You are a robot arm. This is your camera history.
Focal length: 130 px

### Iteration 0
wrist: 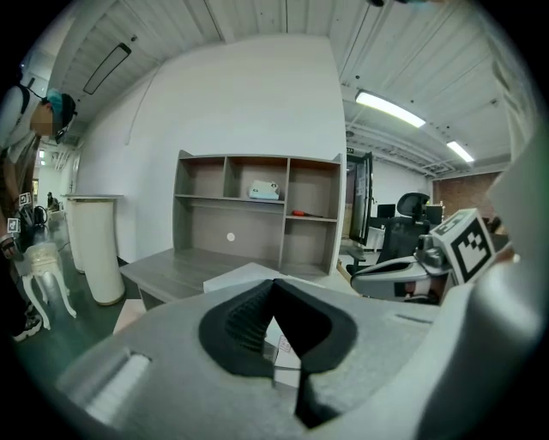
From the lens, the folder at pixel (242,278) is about 423 millimetres away.
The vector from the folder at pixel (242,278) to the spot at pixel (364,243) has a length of 3265 millimetres.
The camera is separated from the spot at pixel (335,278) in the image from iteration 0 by 558 millimetres.
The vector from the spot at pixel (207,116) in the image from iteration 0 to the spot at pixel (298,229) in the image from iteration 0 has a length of 961 millimetres.

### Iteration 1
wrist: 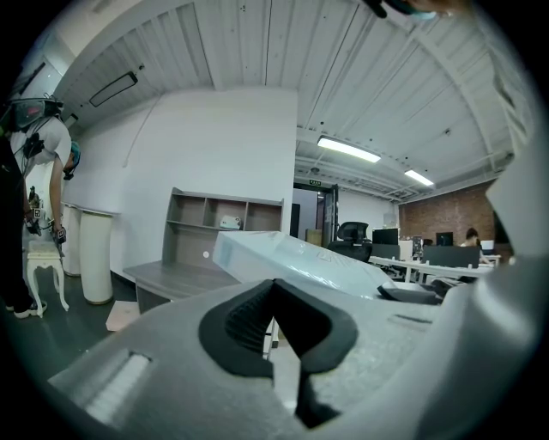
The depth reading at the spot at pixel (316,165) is 2832 millimetres.
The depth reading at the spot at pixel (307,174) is 3379 millimetres.
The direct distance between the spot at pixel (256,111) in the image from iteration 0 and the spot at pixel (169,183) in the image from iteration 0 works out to 757 millimetres.
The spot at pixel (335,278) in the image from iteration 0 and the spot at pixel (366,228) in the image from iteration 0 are 2884 millimetres apart.
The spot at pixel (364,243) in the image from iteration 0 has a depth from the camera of 2739 millimetres.
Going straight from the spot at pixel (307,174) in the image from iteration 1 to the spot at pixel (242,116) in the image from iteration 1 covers 2574 millimetres.
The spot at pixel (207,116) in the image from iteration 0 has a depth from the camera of 693 millimetres.
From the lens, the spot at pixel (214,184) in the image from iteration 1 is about 1011 millimetres away.
